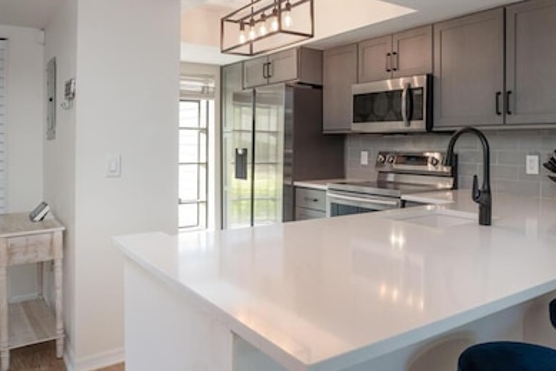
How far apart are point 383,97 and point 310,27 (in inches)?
33.0

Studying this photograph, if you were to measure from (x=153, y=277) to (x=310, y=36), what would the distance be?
2579 mm

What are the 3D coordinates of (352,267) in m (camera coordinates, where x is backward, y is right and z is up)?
(-1.25, 0.20, -0.22)

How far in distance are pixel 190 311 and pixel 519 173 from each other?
2591 mm

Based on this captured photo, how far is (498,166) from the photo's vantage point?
3.13m

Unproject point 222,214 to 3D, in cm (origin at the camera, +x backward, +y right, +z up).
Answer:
(-516, -63, -32)

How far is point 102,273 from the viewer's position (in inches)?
106

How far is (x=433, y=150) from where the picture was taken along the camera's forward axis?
11.6 feet

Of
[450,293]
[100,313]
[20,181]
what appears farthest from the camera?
[20,181]

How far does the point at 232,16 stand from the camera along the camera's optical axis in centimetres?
383

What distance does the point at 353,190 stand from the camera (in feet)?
11.2

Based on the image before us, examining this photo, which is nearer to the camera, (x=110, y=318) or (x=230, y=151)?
(x=110, y=318)

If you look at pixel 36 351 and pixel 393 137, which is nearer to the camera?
pixel 36 351

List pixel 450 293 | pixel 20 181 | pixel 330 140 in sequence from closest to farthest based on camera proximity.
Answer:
pixel 450 293 < pixel 20 181 < pixel 330 140

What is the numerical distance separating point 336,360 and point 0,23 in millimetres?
3737

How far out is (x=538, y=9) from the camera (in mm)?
2544

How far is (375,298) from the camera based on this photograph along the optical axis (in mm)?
998

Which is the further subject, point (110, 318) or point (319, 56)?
point (319, 56)

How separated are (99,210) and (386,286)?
6.63 ft

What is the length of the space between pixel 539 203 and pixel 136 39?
2.56 m

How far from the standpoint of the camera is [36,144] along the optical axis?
11.8 ft

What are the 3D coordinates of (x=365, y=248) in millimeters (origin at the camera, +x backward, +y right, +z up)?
(-1461, 280, -201)

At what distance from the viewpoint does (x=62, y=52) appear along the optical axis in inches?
113
